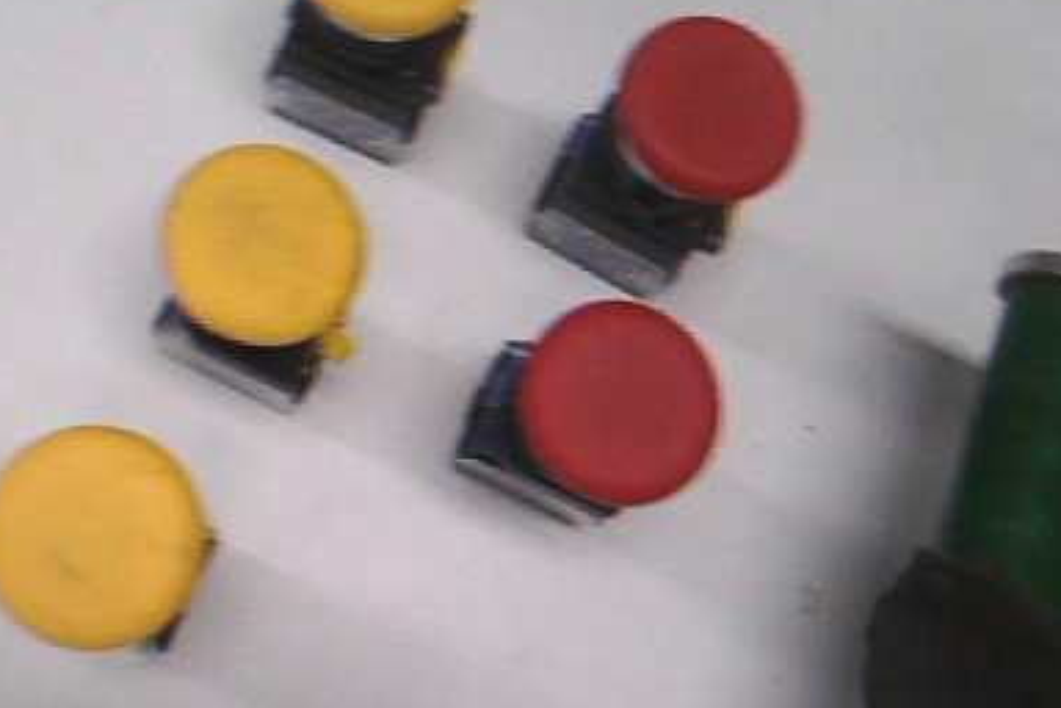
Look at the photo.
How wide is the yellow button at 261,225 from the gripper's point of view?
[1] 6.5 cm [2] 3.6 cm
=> [2] 3.6 cm
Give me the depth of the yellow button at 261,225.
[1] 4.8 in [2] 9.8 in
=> [2] 9.8 in
